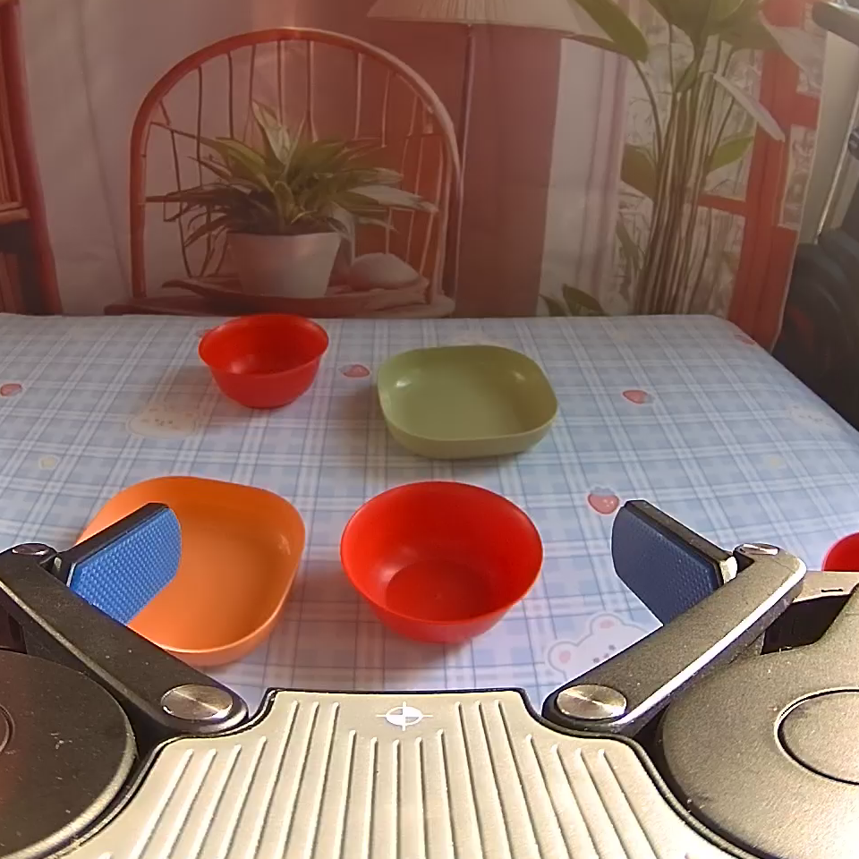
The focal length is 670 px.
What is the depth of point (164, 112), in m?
0.741
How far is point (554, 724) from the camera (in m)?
0.053
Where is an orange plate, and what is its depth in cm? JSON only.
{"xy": [220, 607], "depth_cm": 38.2}
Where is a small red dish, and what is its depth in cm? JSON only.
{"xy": [852, 554], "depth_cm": 34.2}
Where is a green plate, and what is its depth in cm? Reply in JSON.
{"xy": [449, 401], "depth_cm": 59.5}
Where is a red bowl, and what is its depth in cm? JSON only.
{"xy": [255, 348], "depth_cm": 64.1}
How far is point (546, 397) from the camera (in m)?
0.568
